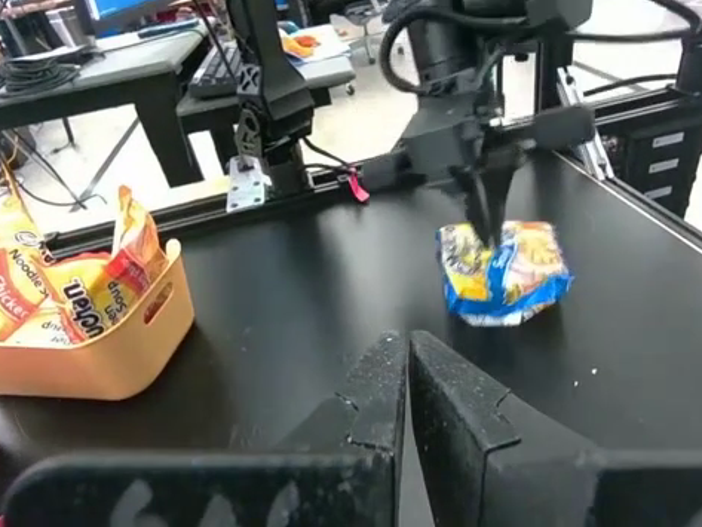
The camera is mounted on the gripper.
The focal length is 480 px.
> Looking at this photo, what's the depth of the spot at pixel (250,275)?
About 51.9 cm.
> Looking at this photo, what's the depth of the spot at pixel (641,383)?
About 32.4 cm.
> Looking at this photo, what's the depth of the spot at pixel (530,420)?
About 6.5 cm.
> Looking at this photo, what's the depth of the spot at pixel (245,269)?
About 52.9 cm.
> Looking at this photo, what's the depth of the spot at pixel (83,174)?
About 327.9 cm.
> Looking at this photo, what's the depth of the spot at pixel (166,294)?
About 41.3 cm.
